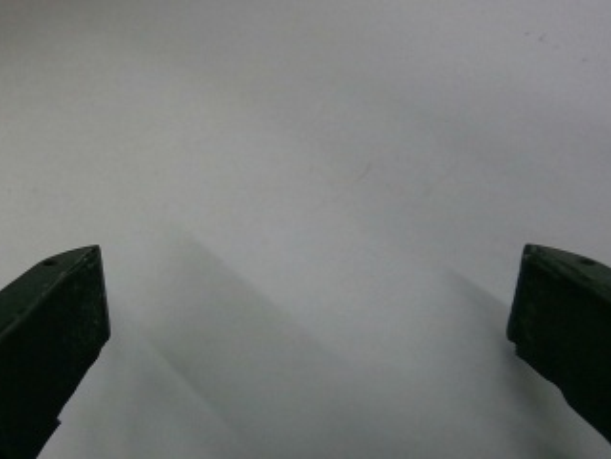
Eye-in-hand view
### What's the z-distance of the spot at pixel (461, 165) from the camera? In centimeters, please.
~12.8 cm

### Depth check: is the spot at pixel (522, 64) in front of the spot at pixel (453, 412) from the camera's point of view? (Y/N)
N

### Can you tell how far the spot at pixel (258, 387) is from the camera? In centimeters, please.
~10.0 cm

